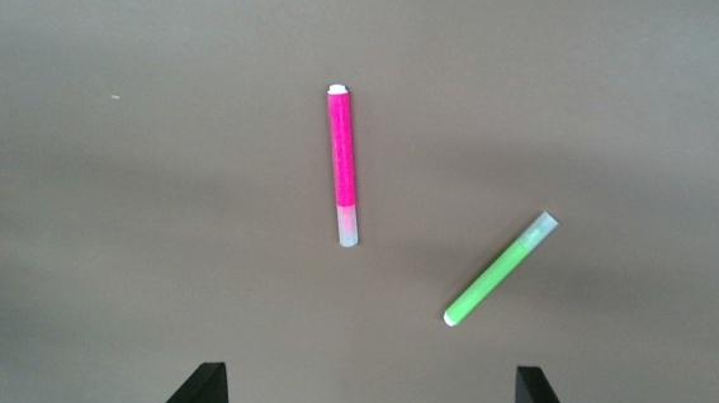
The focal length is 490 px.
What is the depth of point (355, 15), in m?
0.37
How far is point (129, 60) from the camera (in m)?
0.38
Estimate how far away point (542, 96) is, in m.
0.39
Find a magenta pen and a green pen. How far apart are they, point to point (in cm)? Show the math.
Magenta pen: at (340, 165), depth ≈ 39.5 cm
Green pen: at (501, 269), depth ≈ 42.2 cm
Gap in the image plane ≈ 16.0 cm
Depth gap = 42.2 - 39.5 = 2.7 cm
Straight-line distance = √(gap in the image plane² + depth gap²) = √(16.0² + 2.7²) = 16.2 cm
